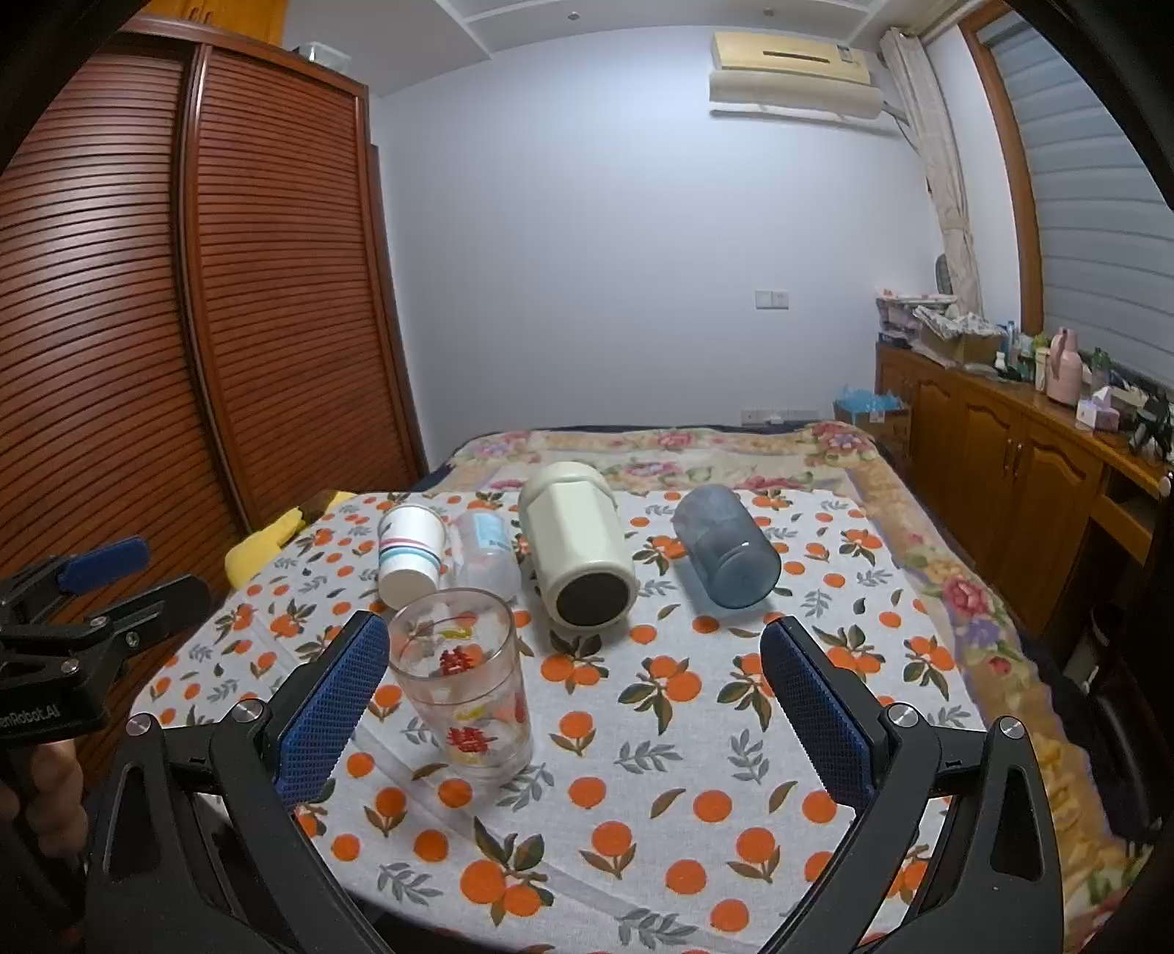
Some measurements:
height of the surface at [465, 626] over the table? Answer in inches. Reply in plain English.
It's 3.3 inches up.
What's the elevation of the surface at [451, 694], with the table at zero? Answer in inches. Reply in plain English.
It's 3.5 inches up.
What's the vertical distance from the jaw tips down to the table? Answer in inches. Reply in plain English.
The drop is 6.0 inches.
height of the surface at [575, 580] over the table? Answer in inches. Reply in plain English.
It's 2.2 inches up.
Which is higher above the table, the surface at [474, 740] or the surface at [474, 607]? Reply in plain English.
It's the surface at [474, 607].
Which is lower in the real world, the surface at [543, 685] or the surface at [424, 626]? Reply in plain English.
It's the surface at [543, 685].
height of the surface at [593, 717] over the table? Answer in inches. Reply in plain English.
It's 0.0 inches up.
